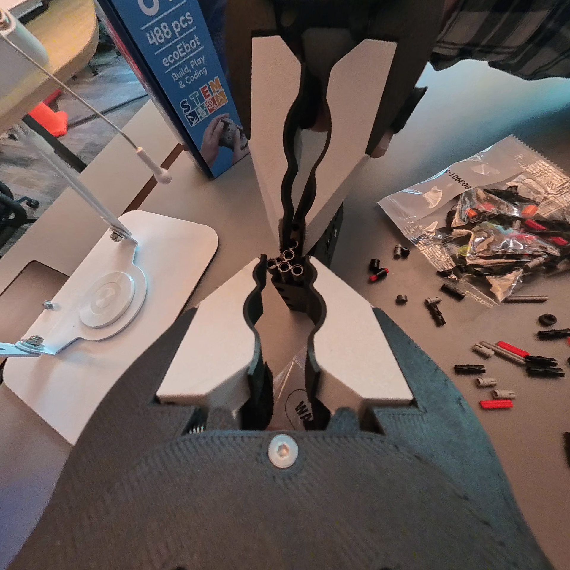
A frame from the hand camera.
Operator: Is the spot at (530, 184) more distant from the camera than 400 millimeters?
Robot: no
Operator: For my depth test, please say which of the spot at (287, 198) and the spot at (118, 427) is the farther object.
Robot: the spot at (287, 198)
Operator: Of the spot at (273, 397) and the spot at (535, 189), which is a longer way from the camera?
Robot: the spot at (535, 189)
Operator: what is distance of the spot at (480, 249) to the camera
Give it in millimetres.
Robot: 176 millimeters
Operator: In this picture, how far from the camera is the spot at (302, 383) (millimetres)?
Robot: 151 millimeters
